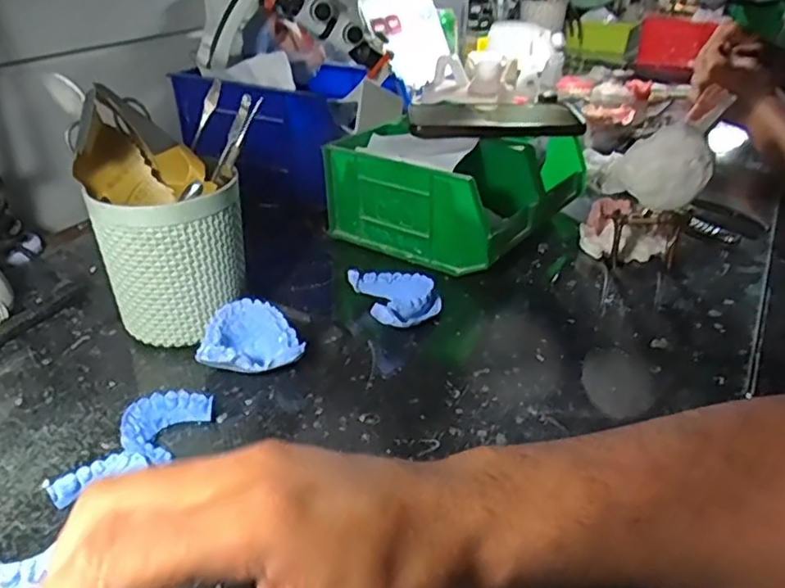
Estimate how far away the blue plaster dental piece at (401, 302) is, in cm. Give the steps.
Opposite edges: (353, 289), (440, 295)
True size ≈ 6.5 cm
Size in the image = √((440 − 353)² + (295 − 289)²) = 87 px
Focal length ≈ 650 px
Depth = focal length × true size / size in the image = 650 × 6.5 / 87 = 48.6 cm
